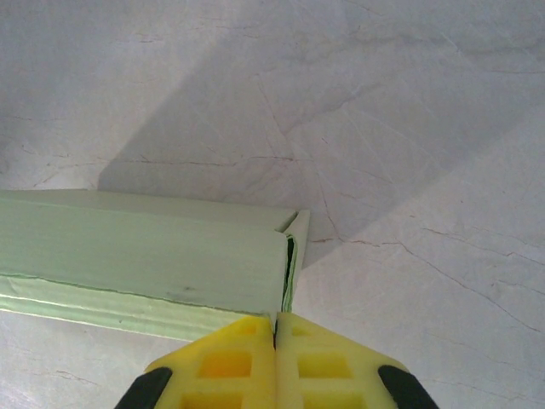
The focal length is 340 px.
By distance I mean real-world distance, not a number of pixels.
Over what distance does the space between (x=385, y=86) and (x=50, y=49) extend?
0.23 meters

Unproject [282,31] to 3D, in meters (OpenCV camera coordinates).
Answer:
(0.009, -0.109, 0.208)

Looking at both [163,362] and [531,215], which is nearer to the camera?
[163,362]

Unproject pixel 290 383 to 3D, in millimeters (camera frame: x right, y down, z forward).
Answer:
(4, 32, 59)

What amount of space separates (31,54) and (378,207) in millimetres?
262

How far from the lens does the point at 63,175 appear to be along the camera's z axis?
23.4 cm

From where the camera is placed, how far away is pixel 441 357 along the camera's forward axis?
0.645ft

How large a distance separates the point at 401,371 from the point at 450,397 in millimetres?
178

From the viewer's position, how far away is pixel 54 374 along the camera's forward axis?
0.24 meters

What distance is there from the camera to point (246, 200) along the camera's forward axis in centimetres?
21.4

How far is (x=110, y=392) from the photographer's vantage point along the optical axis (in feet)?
0.76

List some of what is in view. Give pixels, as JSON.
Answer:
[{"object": "paper box", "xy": [154, 251]}]

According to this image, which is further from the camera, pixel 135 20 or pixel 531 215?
pixel 135 20

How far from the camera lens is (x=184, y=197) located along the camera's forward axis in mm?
221

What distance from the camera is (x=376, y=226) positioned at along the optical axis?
201mm

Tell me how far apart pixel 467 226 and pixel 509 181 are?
3.4cm

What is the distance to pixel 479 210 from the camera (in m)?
0.19

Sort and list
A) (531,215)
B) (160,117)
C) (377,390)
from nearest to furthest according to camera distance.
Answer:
1. (377,390)
2. (531,215)
3. (160,117)
